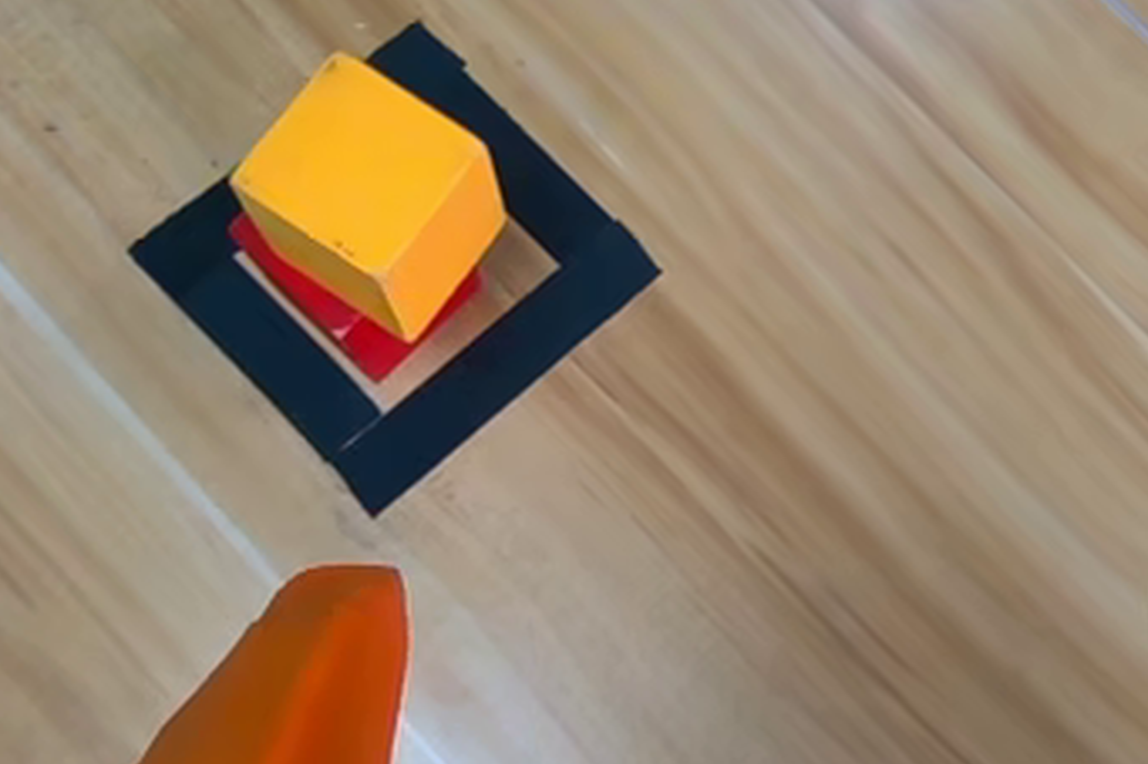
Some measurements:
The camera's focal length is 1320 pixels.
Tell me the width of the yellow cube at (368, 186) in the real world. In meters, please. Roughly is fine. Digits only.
0.05
